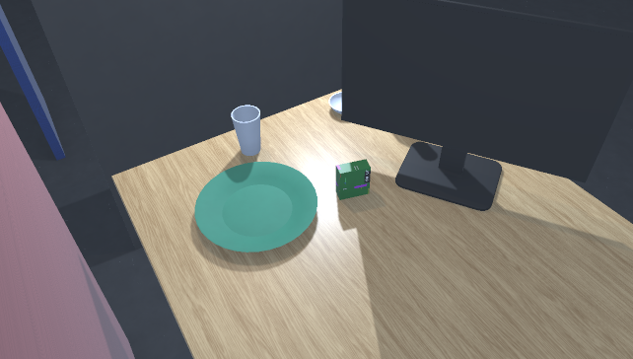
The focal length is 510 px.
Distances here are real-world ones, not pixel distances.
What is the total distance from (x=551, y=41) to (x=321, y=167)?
0.567m

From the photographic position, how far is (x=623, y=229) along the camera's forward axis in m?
1.081

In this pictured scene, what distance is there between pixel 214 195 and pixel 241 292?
0.260m

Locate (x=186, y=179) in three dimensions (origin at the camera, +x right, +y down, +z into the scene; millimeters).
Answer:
(-308, 1, 1218)

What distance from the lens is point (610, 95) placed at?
36.14 inches

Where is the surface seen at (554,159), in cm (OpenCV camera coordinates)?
(48.7, -4.1, 105.3)

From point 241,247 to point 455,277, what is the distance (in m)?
0.427

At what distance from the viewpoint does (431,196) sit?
1.157 metres

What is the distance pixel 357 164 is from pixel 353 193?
0.244ft

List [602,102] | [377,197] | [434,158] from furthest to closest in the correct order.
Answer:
[434,158] → [377,197] → [602,102]

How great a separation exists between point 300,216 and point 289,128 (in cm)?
32.0

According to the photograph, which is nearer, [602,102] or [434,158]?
[602,102]

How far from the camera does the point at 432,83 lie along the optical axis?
105.7 centimetres

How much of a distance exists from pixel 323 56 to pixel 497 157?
2.973 feet

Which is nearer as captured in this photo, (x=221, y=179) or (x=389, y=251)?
(x=389, y=251)

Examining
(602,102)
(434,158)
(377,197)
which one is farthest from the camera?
(434,158)

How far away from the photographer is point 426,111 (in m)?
1.110

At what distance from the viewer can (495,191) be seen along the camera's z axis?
115.4 centimetres

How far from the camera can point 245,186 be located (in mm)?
1191

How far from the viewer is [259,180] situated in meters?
1.200

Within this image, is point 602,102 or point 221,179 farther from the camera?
point 221,179

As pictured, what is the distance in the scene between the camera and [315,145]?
1.297 m

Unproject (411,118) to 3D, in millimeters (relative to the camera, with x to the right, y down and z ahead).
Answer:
(211, -135, 1139)
